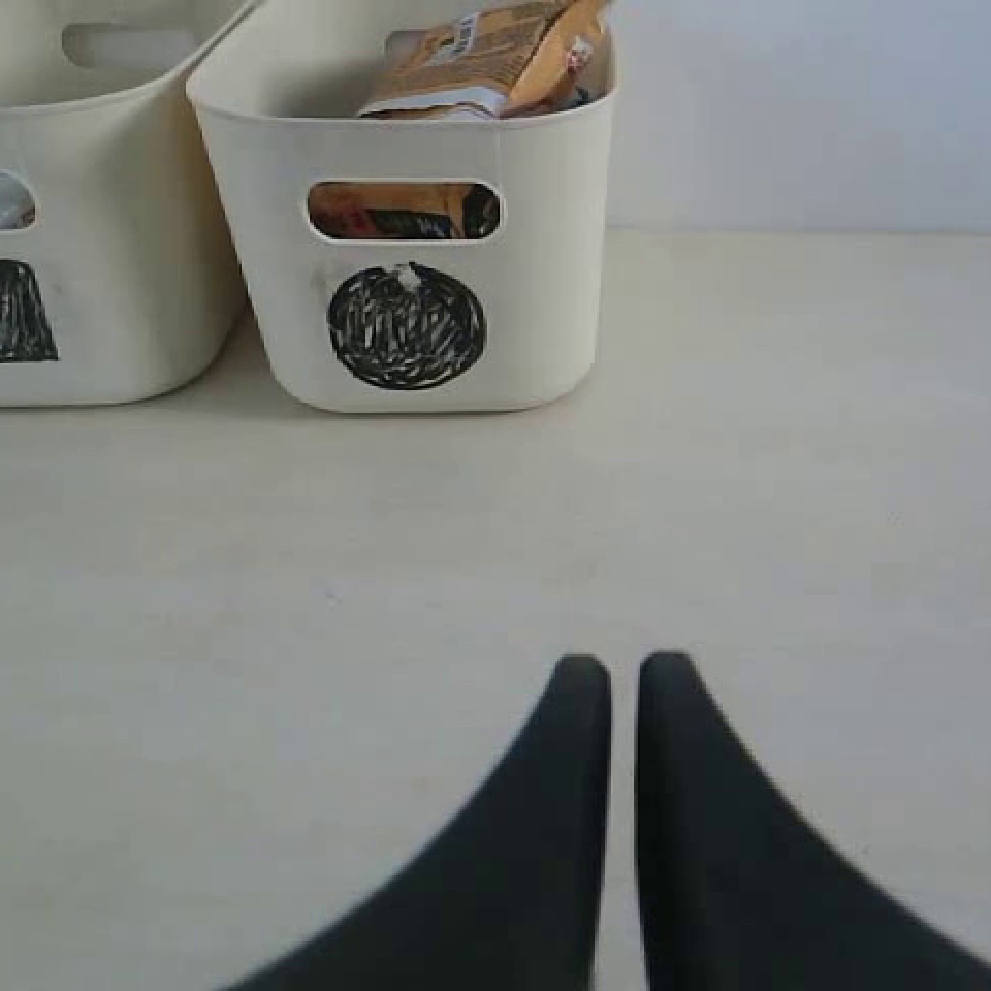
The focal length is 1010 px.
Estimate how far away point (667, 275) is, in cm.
62.1
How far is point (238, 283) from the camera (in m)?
0.519
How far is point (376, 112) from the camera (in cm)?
51.6
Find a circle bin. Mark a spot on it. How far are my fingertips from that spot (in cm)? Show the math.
Where the fingertips would meet: pixel (632, 724), depth ≈ 12.0 cm
Circle bin: pixel (548, 248), depth ≈ 43.2 cm
Forward = object depth - fingertip depth = 43.2 - 12.0 = 31.2 cm
Right of the fingertips ≈ -3.7 cm
Down from the fingertips ≈ -11.9 cm
Straight-line distance = √(forward² + right² + down²) = √(31.2² + (-3.7)² + (-11.9)²) = 33.6 cm
